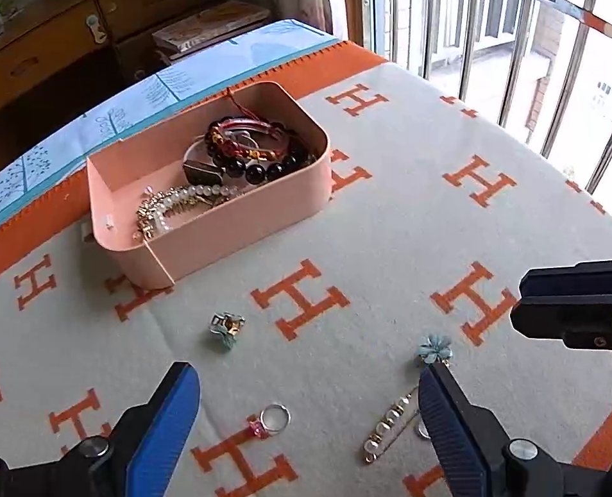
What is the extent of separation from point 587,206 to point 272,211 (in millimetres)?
259

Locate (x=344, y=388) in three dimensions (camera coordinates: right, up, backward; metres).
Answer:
(0.022, -0.080, -0.214)

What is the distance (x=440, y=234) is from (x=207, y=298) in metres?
0.17

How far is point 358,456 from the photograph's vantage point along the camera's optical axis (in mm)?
191

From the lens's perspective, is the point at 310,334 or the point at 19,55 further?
the point at 19,55

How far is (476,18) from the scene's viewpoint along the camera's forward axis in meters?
0.63

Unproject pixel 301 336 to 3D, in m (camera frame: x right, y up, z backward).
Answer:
(-0.003, -0.054, -0.236)

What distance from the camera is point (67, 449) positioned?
0.20 m

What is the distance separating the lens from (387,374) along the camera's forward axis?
0.22 m

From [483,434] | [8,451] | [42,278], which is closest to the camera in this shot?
[483,434]

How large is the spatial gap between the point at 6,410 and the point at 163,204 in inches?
8.30

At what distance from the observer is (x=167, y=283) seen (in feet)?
0.87

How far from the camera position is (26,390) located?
9.00 inches

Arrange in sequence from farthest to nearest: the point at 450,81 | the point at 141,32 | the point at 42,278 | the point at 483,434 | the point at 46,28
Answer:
the point at 450,81, the point at 141,32, the point at 46,28, the point at 42,278, the point at 483,434

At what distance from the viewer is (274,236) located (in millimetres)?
283

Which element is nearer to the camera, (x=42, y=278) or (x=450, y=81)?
(x=42, y=278)

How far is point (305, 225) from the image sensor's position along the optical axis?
0.938 feet

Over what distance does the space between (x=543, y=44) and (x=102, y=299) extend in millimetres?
2114

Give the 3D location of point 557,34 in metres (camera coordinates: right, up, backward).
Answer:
(1.223, 1.070, -1.435)

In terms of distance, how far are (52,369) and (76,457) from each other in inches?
8.82

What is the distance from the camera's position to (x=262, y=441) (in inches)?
7.91

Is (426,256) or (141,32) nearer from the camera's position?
(426,256)

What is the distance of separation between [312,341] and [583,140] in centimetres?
145.0
